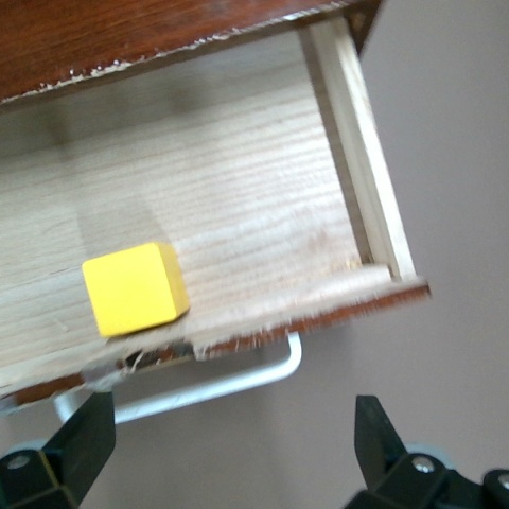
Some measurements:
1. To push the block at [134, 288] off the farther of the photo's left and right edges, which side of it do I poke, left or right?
left
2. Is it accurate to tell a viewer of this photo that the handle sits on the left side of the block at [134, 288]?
no
